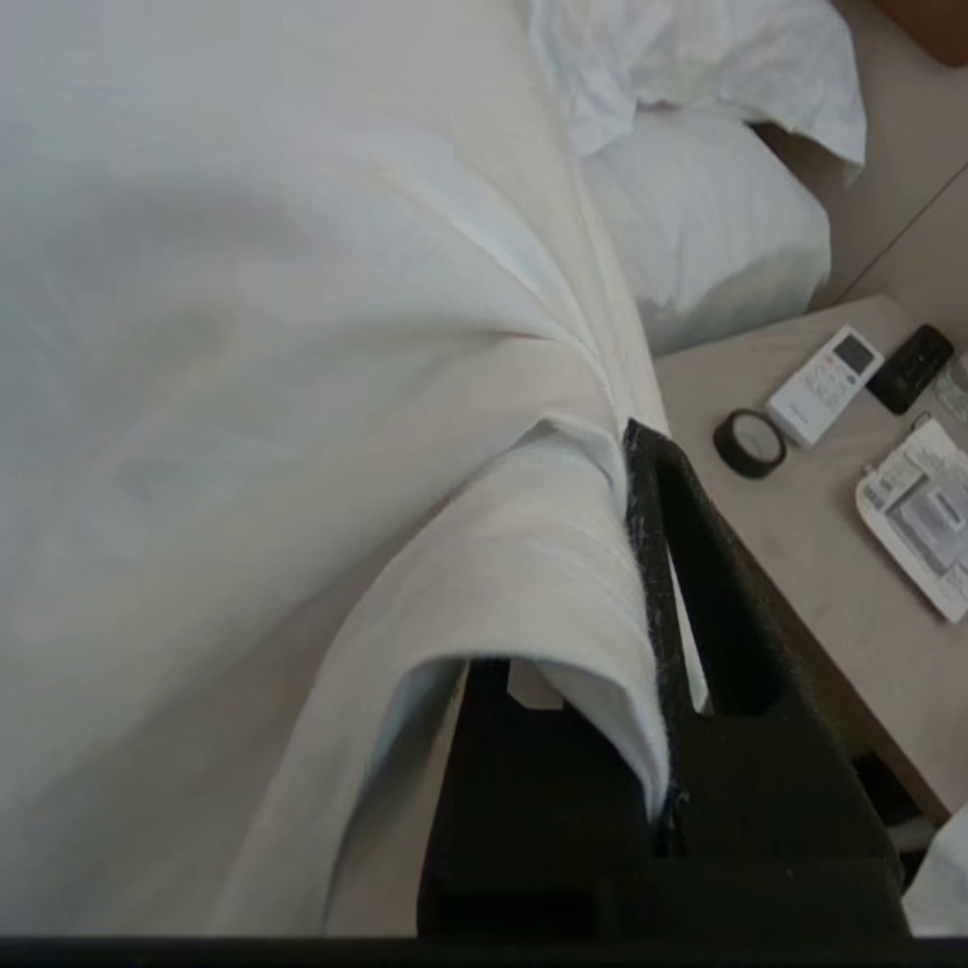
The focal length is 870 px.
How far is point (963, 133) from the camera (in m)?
0.932
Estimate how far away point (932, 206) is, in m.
0.976
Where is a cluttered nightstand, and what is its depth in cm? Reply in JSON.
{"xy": [924, 680], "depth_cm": 66.5}
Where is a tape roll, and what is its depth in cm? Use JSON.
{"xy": [745, 438], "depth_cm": 71.6}
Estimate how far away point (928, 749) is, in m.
0.626
